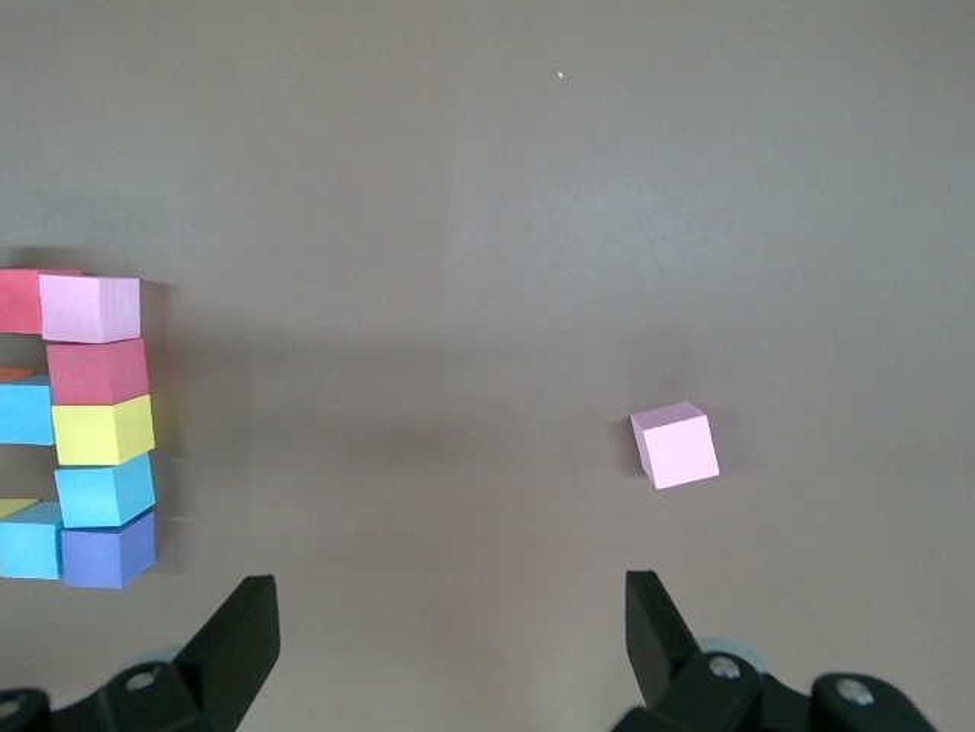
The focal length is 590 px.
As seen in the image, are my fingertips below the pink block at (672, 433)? Yes.
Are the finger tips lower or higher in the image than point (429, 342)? In the image, the finger tips appear lower than point (429, 342).
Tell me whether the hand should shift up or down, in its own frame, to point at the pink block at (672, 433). Move the gripper down.
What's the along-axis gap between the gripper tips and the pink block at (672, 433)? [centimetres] About 37.9 centimetres along the axis.
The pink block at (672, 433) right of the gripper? yes
